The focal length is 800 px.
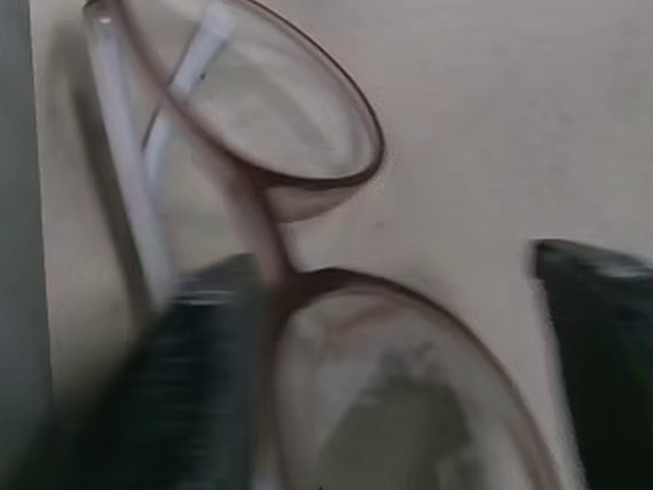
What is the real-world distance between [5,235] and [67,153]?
3.3cm

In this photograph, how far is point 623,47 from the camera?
5.75 inches

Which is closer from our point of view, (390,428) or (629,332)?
(629,332)

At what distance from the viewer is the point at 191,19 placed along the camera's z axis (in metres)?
0.14

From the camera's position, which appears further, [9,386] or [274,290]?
[274,290]

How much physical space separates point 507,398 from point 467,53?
0.06 meters

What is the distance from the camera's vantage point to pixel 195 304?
0.308 feet

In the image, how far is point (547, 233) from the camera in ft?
0.41

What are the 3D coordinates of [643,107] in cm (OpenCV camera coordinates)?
(5.7, -2.5, 14.0)

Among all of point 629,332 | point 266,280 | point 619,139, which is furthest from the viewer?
point 619,139

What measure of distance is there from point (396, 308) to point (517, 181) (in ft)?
0.10

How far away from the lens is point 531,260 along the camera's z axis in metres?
0.12

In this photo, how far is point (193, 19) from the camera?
0.14 meters

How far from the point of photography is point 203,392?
0.08 meters

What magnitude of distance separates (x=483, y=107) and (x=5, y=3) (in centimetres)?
7.9

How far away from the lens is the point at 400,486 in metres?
0.11

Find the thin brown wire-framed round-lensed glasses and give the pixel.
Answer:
(278, 362)

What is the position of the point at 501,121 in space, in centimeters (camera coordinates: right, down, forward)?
(3.0, -2.1, 13.5)
